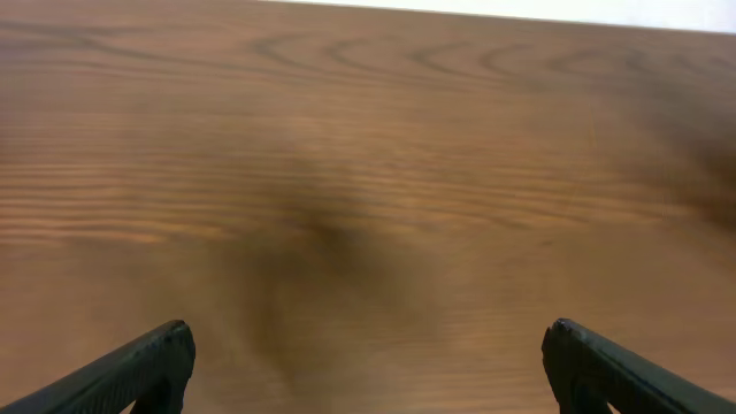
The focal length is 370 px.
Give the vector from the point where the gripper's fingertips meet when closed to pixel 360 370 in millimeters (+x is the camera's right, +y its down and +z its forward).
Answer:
(-7, 92, 190)

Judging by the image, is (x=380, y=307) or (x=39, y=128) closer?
(x=380, y=307)

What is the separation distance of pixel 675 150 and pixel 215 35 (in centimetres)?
59.2

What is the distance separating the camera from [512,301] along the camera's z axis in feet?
1.090

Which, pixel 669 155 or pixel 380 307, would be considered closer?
pixel 380 307

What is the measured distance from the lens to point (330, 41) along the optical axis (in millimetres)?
474

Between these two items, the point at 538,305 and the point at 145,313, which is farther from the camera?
the point at 538,305

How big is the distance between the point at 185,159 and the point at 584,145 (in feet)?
1.465

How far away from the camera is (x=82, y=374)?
6.5 centimetres

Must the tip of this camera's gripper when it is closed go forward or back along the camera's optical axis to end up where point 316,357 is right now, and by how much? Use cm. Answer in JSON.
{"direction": "forward", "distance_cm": 19.1}

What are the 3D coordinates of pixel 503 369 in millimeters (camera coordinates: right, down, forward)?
(107, 132, 301)

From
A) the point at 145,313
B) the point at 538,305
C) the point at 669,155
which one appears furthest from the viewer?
the point at 669,155

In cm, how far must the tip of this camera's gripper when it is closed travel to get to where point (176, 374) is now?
4.6

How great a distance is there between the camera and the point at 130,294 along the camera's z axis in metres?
0.288

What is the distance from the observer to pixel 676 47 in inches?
23.38

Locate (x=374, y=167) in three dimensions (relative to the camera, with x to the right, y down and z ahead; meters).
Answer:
(0.004, -0.041, 0.385)

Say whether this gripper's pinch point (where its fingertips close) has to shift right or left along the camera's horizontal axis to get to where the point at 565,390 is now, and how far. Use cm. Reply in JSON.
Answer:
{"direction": "right", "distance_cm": 4.7}

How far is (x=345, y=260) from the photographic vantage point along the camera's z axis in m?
0.329

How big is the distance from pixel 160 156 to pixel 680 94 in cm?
68.0

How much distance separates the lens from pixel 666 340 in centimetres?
33.5

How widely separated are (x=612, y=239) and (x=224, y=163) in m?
0.399

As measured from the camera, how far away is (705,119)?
0.511m

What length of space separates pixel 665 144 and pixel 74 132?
0.670 m

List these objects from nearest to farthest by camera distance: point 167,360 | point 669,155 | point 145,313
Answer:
1. point 167,360
2. point 145,313
3. point 669,155

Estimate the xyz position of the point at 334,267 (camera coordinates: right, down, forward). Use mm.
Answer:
(-32, 52, 324)

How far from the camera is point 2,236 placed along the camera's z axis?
0.295 metres

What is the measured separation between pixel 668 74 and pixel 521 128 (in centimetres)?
30.4
